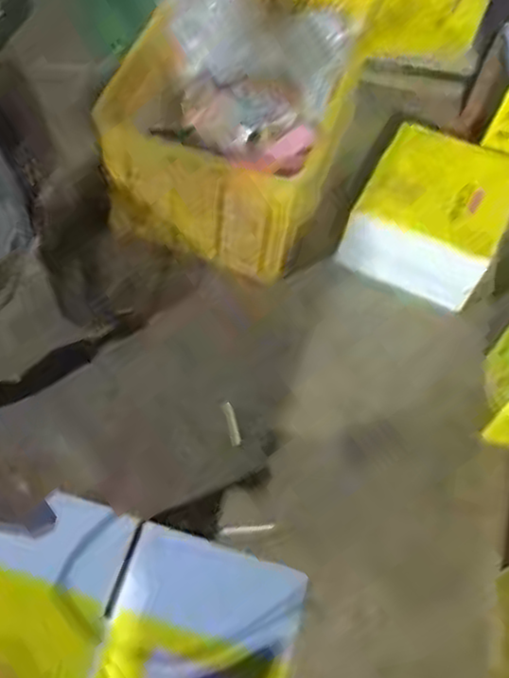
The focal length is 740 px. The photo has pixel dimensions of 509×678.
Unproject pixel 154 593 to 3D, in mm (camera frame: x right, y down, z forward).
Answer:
(-96, 243, 691)

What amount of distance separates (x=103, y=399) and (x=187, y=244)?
36.2 centimetres

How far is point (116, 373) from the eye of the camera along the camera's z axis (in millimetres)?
1462

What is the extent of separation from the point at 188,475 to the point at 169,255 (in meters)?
0.460

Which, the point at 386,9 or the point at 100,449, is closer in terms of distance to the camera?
the point at 100,449

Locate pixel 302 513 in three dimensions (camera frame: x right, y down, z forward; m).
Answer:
(0.086, 0.323, 1.360)

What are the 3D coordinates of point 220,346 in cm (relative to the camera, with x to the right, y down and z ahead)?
(-6.9, 1.7, 147.9)

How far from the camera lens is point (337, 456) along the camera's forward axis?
1.389 meters

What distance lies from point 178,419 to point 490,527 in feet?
1.980

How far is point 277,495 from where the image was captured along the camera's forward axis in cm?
136.5

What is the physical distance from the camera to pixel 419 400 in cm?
142.0

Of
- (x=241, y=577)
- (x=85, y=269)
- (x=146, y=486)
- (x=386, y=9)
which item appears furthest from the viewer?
(x=386, y=9)

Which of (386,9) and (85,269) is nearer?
(85,269)

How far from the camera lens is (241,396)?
143.9 cm

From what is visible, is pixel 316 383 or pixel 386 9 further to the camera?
pixel 386 9

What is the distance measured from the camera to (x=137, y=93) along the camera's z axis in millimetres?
1446

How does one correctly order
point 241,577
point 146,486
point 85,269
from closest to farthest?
point 241,577, point 146,486, point 85,269

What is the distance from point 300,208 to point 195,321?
303 mm

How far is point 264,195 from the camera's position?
4.791ft

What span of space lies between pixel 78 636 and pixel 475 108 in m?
1.634

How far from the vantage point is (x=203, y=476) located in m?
1.361

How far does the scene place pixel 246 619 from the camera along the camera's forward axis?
2.264 feet

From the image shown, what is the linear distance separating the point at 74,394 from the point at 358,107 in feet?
3.365
